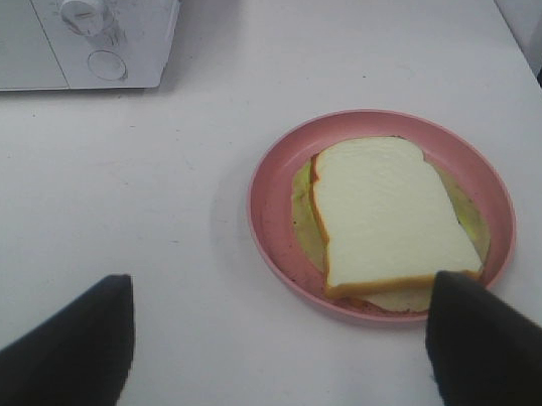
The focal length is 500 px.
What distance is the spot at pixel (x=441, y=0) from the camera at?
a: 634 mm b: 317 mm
a
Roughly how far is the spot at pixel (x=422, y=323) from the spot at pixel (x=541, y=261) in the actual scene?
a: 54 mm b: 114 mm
b
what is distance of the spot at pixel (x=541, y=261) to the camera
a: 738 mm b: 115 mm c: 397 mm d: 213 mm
c
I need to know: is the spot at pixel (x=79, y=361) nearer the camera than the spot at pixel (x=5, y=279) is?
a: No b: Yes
b
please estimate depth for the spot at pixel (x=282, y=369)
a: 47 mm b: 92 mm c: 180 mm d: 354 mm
d
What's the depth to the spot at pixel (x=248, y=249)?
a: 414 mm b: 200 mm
a
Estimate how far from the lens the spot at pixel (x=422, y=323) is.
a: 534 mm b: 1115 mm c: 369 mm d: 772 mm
c
